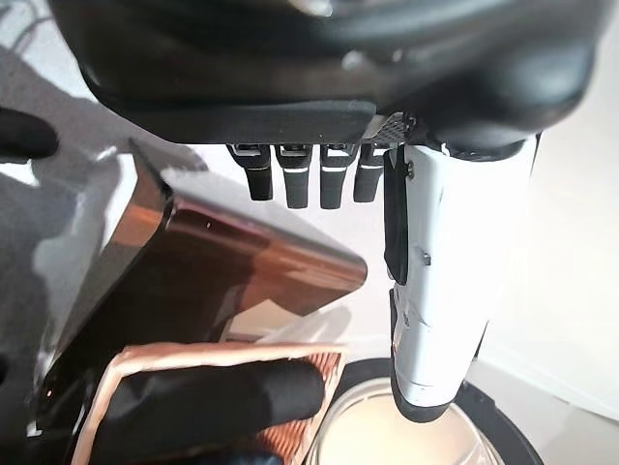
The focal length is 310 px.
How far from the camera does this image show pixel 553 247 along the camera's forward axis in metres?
1.499

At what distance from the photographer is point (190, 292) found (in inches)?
13.20

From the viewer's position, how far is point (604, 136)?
51.96 inches

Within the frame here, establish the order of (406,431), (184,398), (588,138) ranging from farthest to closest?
(588,138), (406,431), (184,398)

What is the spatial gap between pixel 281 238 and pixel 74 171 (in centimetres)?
40.0

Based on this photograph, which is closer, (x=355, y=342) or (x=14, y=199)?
(x=14, y=199)

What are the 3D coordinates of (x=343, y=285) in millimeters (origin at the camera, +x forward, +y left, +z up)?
(430, -35, -79)

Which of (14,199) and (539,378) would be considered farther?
(539,378)

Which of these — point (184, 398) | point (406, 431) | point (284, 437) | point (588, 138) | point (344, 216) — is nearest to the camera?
point (184, 398)

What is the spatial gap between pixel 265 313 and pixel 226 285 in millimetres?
118

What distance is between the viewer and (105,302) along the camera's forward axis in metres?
0.326

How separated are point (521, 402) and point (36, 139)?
1870 millimetres

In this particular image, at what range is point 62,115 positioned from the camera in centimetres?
47.5

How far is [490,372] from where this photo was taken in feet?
5.414

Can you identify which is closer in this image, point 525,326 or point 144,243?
point 144,243

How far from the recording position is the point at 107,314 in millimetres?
344

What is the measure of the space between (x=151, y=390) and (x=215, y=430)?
0.078 m

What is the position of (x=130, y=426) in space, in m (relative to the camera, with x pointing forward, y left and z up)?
(0.220, 0.133, -0.140)

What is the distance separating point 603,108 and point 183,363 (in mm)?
1822

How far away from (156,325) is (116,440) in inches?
7.09

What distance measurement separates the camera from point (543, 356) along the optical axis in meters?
1.532

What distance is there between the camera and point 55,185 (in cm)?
48.7

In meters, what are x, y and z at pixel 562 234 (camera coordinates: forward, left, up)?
(1.466, -1.148, -0.031)
